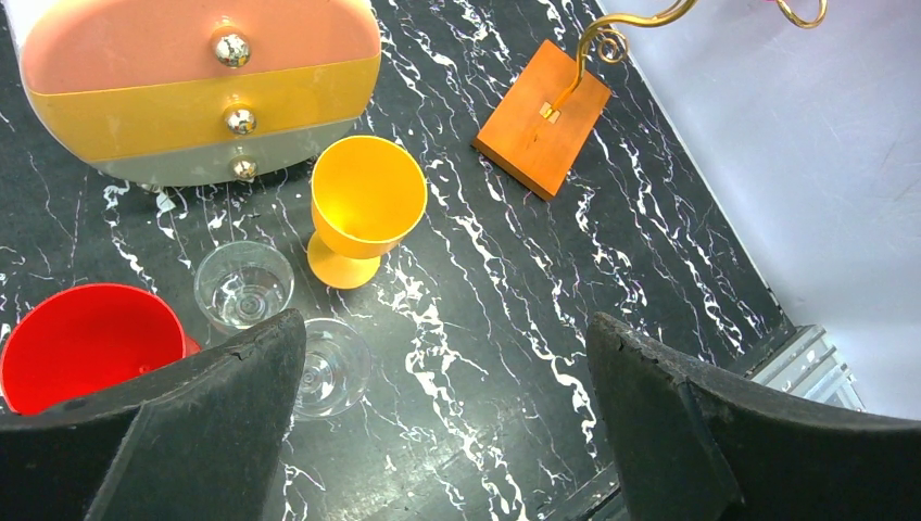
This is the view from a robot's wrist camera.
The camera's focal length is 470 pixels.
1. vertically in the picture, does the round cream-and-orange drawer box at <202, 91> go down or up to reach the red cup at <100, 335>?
down
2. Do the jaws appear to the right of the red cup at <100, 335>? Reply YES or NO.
YES
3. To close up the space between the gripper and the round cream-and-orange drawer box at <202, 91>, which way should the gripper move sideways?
left
